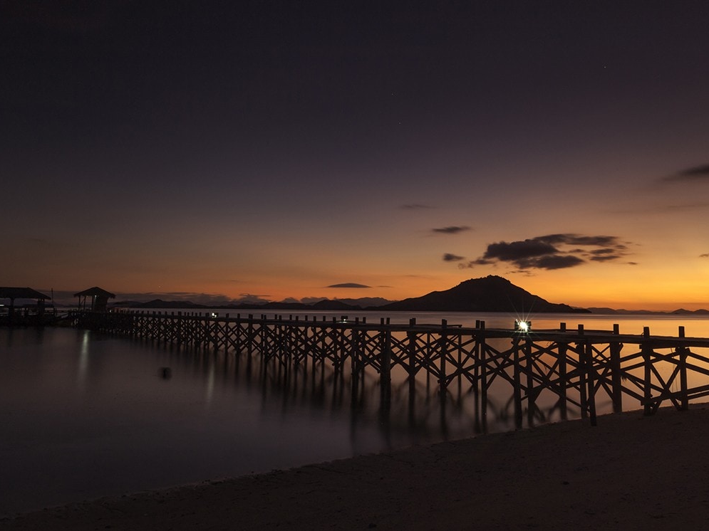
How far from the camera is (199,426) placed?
17.4 meters

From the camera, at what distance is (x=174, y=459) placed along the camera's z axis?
44.5ft

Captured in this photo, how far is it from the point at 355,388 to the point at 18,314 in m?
62.8

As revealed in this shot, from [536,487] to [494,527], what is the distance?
1.92m

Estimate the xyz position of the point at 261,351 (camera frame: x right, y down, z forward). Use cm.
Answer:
(-606, 572, 3512)

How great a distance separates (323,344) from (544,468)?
74.1 feet

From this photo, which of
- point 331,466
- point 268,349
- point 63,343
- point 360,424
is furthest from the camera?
point 63,343

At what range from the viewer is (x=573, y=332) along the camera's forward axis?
17.0 meters

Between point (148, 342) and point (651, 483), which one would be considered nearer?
point (651, 483)

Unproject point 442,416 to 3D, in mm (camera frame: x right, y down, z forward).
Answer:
(3035, 5197, 17732)

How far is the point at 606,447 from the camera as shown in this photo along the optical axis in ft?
32.2

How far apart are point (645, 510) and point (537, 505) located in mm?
1349

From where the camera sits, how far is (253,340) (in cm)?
3781

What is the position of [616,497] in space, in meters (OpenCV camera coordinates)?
(3.41, 3.04, 6.54)

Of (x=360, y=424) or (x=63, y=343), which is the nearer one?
(x=360, y=424)

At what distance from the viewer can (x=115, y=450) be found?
571 inches

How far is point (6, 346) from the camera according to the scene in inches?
1720

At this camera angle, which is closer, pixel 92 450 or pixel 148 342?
pixel 92 450

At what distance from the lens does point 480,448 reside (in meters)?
11.4

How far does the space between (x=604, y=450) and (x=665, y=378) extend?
22.1 m

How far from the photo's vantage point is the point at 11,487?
11.6 m

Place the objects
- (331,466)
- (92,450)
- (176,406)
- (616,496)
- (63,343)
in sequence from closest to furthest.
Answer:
(616,496)
(331,466)
(92,450)
(176,406)
(63,343)

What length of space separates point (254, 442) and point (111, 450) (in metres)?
3.67
